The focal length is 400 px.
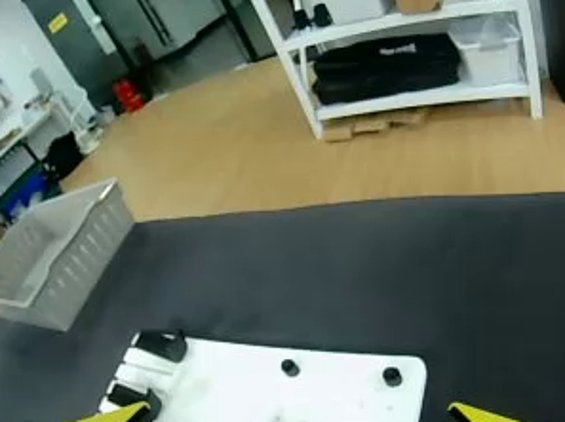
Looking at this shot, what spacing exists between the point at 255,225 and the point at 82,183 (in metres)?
3.636

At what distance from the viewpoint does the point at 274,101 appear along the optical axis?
286.7cm

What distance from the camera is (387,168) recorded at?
5.756 ft

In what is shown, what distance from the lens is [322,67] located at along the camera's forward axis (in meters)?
2.017

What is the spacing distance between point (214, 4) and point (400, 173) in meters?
2.943

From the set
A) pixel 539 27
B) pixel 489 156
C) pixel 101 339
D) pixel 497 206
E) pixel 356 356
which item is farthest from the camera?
pixel 539 27

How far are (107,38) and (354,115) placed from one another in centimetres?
338.7

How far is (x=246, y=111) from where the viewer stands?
2.957 m

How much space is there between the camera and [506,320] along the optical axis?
25.2cm

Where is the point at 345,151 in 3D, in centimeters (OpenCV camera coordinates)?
(31.0, -30.5, 199.9)

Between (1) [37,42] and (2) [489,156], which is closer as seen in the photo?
(2) [489,156]

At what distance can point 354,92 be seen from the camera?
200.4 cm

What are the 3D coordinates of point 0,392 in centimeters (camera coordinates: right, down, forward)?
(-43.3, 24.9, 45.1)

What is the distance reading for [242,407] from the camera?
28.6cm

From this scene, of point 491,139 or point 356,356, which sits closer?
point 356,356

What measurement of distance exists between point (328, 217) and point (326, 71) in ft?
5.792

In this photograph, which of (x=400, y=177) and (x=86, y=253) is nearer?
(x=86, y=253)

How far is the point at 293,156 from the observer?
215.8 cm

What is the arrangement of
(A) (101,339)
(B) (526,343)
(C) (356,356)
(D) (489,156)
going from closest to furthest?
(B) (526,343) → (C) (356,356) → (A) (101,339) → (D) (489,156)

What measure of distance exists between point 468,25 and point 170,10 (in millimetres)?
3114

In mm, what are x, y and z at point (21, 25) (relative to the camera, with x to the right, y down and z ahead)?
(-3167, -2379, 3776)

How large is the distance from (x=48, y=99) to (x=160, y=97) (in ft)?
4.651

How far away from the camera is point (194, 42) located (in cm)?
398.8
